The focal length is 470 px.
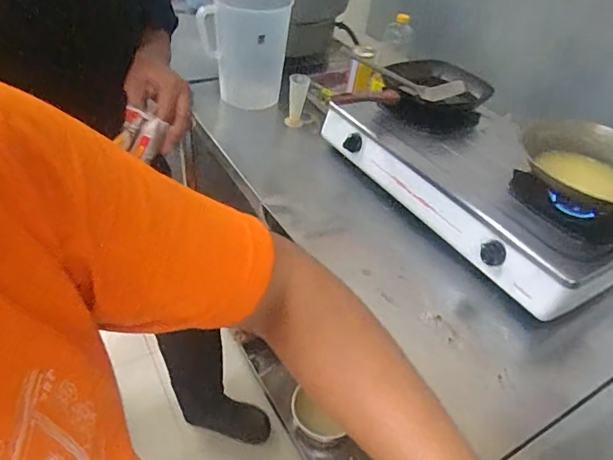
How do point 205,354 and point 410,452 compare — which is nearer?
point 410,452

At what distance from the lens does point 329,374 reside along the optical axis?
1.091 ft

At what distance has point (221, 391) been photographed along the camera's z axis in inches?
57.32

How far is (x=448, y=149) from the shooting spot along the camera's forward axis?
3.348 ft

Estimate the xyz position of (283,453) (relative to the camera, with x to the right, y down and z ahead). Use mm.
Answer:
(-67, 652, 1368)

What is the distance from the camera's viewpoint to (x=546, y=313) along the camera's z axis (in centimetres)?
77.3

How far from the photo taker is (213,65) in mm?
1250

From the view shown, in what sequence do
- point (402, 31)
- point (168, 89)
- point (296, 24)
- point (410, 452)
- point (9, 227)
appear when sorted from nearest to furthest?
point (9, 227) → point (410, 452) → point (168, 89) → point (402, 31) → point (296, 24)

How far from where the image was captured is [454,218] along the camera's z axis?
2.937ft

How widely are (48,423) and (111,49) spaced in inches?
20.25

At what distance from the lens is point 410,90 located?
43.57 inches

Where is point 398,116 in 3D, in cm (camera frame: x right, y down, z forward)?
(21.5, -26.6, 110.0)

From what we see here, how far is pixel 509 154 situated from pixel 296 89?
550 millimetres

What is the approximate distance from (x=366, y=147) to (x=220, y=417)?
935 millimetres

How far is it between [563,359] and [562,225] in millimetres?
238

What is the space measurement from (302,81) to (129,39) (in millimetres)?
639

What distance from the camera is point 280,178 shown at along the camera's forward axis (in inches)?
46.50

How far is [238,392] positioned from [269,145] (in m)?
0.762

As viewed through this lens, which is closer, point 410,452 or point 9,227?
point 9,227

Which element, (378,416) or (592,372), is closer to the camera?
(378,416)

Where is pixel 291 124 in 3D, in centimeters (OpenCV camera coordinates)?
(-3.9, -28.0, 124.9)

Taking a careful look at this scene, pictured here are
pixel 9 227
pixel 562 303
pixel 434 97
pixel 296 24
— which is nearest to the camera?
pixel 9 227

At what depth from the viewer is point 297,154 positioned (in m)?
1.202
